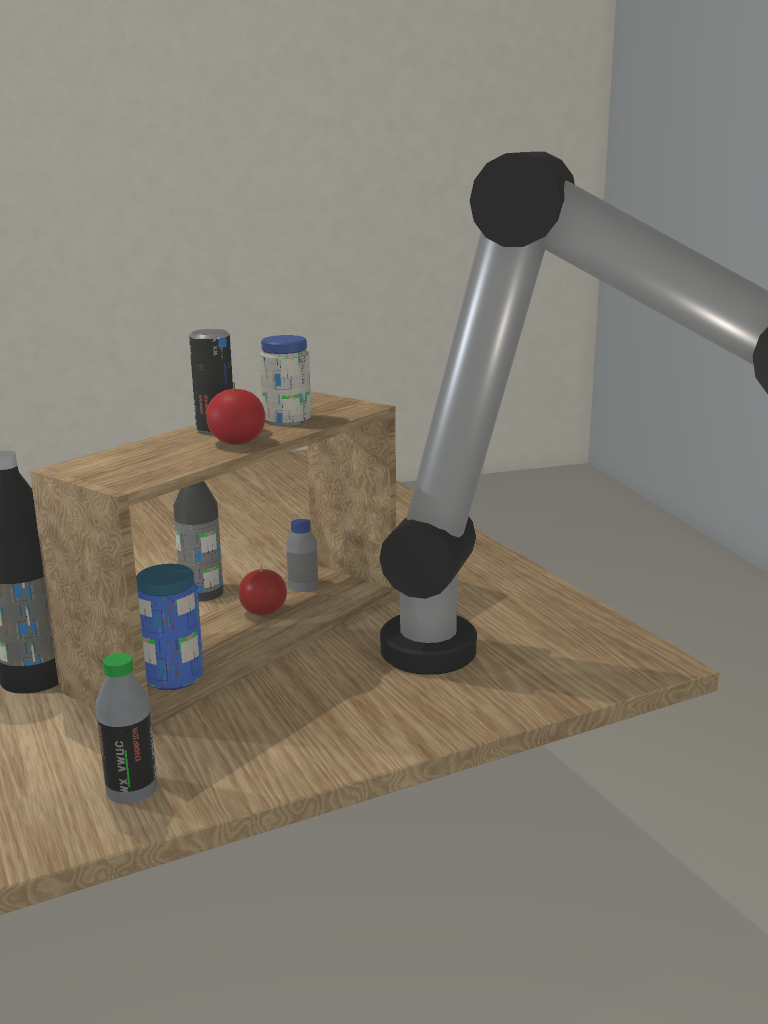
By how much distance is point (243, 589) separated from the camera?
1.485 m

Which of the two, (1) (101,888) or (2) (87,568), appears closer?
(2) (87,568)

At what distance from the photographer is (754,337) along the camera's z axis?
113.5 centimetres

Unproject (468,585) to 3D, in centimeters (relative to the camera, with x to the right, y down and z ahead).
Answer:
(13.5, 11.7, 163.9)

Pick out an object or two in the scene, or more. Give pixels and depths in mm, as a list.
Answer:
- bottle [199,538]: 1557 mm
- can [209,370]: 1343 mm

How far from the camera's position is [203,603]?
1586mm

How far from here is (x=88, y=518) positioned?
3.882ft

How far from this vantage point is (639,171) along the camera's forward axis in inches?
176.02

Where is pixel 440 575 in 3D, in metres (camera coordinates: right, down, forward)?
(0.073, 0.082, 1.319)

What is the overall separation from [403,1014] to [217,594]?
0.945 m

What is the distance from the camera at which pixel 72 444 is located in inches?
176.14

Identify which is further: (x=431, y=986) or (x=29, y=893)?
(x=431, y=986)

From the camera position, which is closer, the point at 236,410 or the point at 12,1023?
the point at 236,410

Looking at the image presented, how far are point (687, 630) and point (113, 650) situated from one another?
2.610 meters

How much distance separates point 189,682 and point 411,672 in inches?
11.47

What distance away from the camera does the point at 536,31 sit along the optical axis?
4454 millimetres

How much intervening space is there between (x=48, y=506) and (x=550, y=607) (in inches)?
29.47

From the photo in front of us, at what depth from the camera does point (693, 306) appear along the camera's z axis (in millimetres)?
1141
